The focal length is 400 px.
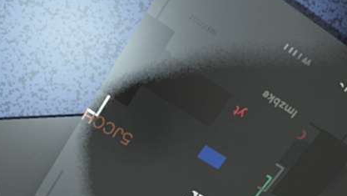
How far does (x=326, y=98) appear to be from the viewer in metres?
0.13

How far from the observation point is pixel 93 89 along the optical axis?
0.471 ft

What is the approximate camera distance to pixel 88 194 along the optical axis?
13.8 cm

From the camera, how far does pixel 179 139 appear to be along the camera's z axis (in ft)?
0.43

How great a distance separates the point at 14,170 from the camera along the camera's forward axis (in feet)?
0.49

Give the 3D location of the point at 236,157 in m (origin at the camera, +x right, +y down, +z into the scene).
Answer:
(0.021, 0.020, 0.135)

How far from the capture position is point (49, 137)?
145mm

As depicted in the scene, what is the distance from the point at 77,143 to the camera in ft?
0.43

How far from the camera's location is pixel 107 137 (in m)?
0.13

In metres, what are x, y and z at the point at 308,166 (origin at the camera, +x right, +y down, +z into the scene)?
(0.047, 0.024, 0.137)

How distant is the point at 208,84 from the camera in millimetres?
128
